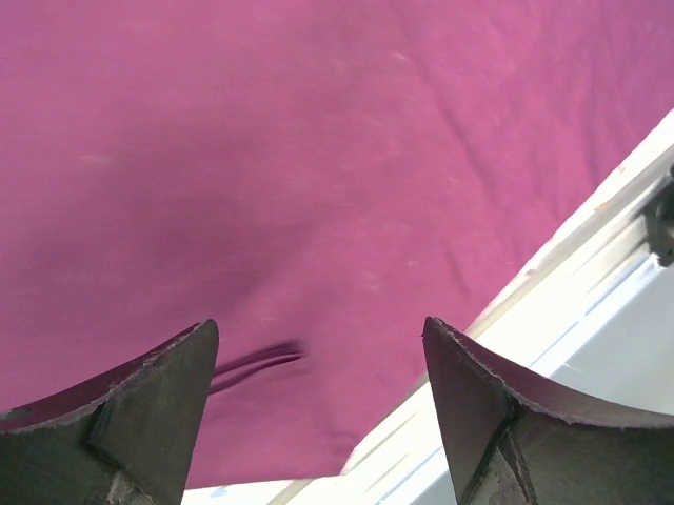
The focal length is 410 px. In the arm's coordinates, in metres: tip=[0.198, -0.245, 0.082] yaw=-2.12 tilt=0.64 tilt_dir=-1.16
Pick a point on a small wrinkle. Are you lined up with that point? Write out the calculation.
Small wrinkle: pixel (258, 361)
Where the gripper would land if lowered vertically: (272, 262)
Offset right in the image ≈ -0.010 m
Offset up in the image ≈ -0.056 m
Image right, in the arm's axes = (cos(yaw), sin(yaw)) = (cos(-2.12), sin(-2.12)) = (-0.522, -0.853)
Image up, in the arm's axes = (-sin(yaw), cos(yaw)) = (0.853, -0.522)
Move = offset right · image right + offset up · image up = -0.010 · (-0.522, -0.853) + (-0.056) · (0.853, -0.522) = (-0.043, 0.038) m
New position = tip + move = (0.198, -0.245) + (-0.043, 0.038) = (0.155, -0.207) m
Distance to move = √((-0.043)² + 0.038²) = 0.057 m
Lined up (within 0.02 m)? 0.057 ≥ 0.02, so no
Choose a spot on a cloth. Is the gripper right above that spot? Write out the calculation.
Cloth: pixel (316, 159)
Where the gripper would land if lowered vertically: (272, 262)
Offset right in the image ≈ 0.023 m
Offset up in the image ≈ 0.050 m
Image right, in the arm's axes = (cos(yaw), sin(yaw)) = (cos(-2.12), sin(-2.12)) = (-0.522, -0.853)
Image up, in the arm's axes = (-sin(yaw), cos(yaw)) = (0.853, -0.522)
Move = offset right · image right + offset up · image up = 0.023 · (-0.522, -0.853) + 0.050 · (0.853, -0.522) = (0.031, -0.046) m
New position = tip + move = (0.198, -0.245) + (0.031, -0.046) = (0.229, -0.291) m
Distance to move = √(0.031² + (-0.046)²) = 0.055 m
Lined up (within 0.02 m)? 0.055 ≥ 0.02, so no
